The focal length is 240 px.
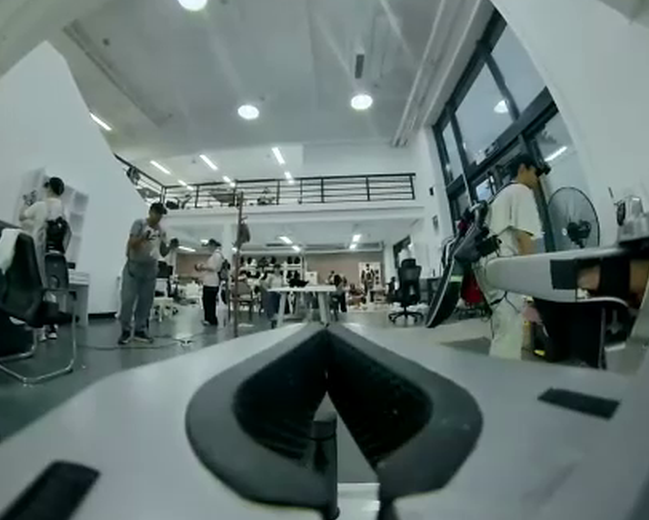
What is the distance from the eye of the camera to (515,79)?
2.433 m

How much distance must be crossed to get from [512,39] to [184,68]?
22.311 feet

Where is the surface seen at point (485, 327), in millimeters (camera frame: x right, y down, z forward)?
(2340, 1078, 3244)

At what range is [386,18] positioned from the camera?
2.999m

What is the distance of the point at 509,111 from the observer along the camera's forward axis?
8.908 ft

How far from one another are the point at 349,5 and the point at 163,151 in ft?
24.472

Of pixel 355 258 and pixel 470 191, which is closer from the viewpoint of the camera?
pixel 470 191

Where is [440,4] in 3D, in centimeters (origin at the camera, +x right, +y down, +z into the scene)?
(209.1, -433.2, 249.2)

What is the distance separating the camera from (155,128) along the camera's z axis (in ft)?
19.754

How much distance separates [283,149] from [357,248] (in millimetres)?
3901

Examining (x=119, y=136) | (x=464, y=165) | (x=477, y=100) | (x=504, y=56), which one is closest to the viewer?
(x=504, y=56)

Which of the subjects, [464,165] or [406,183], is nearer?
[464,165]

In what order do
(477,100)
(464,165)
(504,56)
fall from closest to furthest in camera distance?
(504,56) → (477,100) → (464,165)

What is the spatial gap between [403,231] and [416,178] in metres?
1.581

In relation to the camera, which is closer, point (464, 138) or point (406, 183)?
point (464, 138)

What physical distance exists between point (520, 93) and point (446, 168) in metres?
2.817

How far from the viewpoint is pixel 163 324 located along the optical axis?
379.1 centimetres

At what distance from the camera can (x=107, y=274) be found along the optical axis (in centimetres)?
341.6

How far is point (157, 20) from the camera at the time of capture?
2766 millimetres

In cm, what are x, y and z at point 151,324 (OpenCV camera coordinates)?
(-289.6, 119.4, 365.7)

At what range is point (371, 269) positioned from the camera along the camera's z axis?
277.16 inches

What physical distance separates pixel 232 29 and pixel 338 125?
3.747 m

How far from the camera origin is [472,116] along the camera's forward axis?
383.2 centimetres
